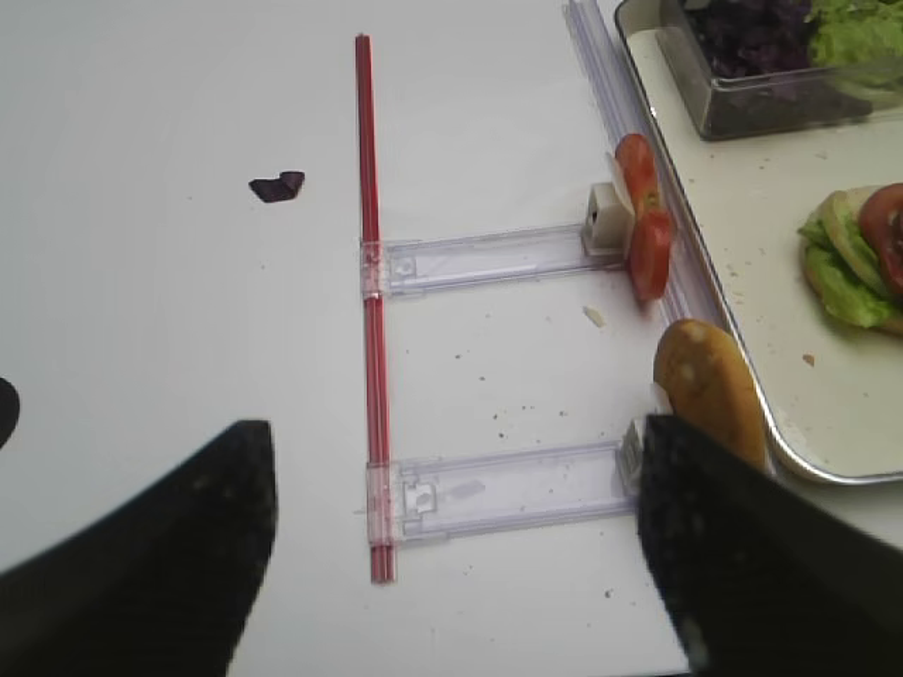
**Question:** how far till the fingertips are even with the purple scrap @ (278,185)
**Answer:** approximately 14 in

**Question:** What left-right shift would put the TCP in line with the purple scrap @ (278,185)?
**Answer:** left 4 in

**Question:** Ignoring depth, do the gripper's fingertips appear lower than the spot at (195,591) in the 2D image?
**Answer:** no

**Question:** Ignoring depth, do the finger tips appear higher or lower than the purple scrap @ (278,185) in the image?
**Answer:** lower

